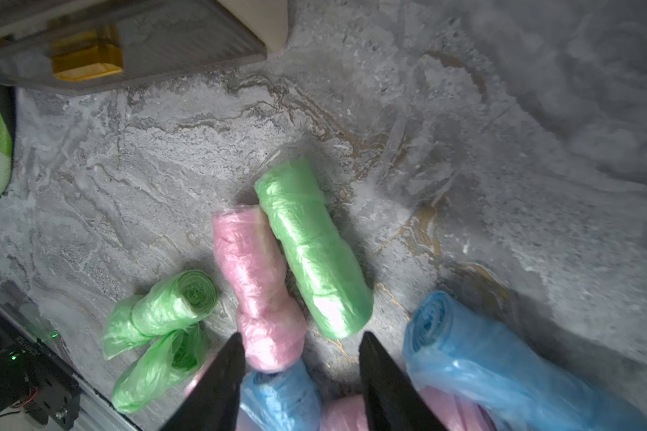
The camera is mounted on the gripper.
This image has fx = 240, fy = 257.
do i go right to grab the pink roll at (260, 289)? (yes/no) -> No.
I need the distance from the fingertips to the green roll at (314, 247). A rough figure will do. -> 2 inches.
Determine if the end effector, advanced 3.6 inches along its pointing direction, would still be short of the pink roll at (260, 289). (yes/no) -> No.
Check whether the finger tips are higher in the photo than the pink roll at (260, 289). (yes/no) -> No.
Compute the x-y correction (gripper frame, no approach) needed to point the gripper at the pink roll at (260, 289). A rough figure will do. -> Left: 1 inch, then down: 1 inch.
